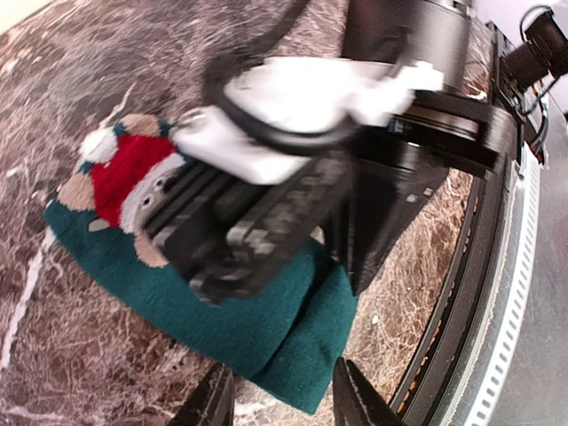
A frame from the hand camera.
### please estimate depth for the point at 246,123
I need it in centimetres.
I'd estimate 6.1cm.

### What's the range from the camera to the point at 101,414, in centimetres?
About 10.9cm.

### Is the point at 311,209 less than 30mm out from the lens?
no

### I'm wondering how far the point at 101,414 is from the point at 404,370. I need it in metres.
About 0.176m apart.

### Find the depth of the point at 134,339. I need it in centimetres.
Somewhere near 12.5cm.

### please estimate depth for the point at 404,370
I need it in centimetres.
I'd estimate 16.6cm.

